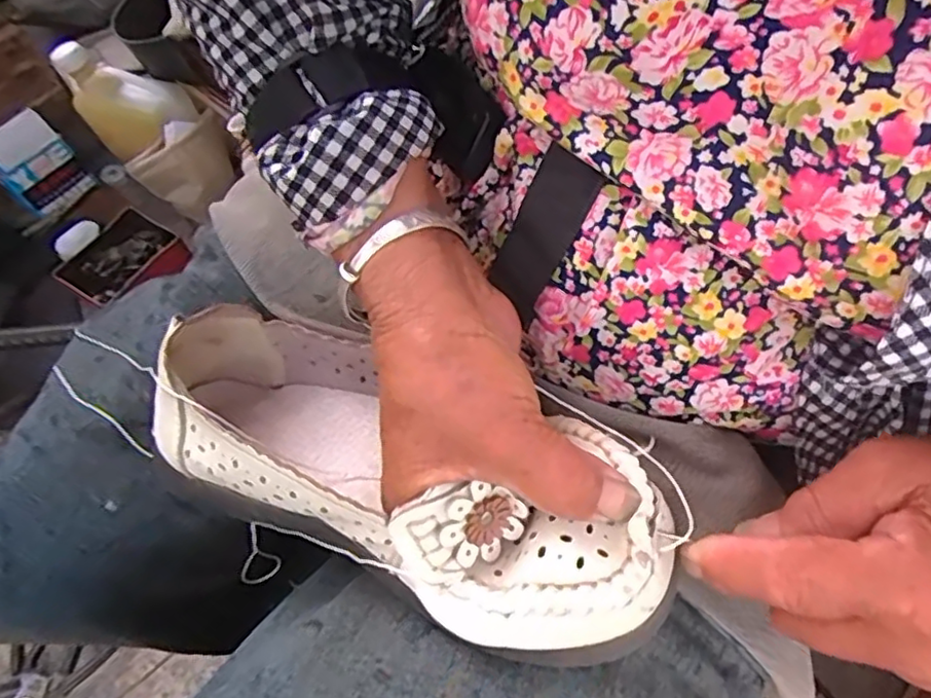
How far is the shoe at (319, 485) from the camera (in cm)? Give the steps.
Edges: (154, 396), (674, 580)
Physical span across the view ≈ 21.7 cm
Span in pixels = √((674 − 154)² + (580 − 396)²) = 552 px
Focal length ≈ 630 px
Distance from the camera = focal length × physical span / span in pixels = 630 × 21.7 / 552 = 24.8 cm
